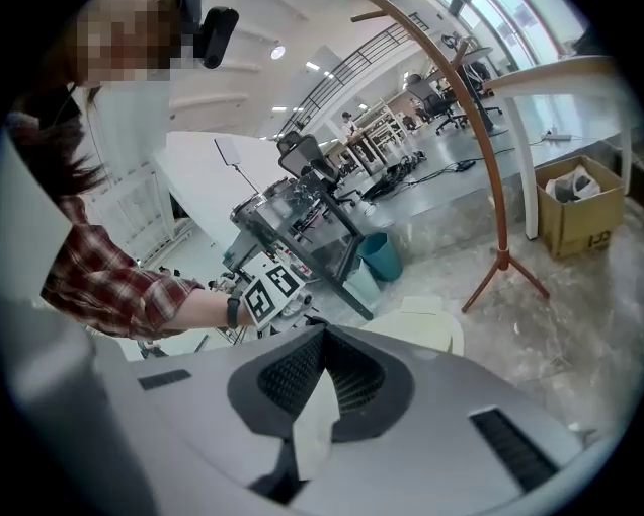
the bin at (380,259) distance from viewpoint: 897 mm
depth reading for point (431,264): 863 mm
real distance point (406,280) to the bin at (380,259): 256 mm
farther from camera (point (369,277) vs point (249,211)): point (249,211)
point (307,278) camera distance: 1060 mm
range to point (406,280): 937 mm
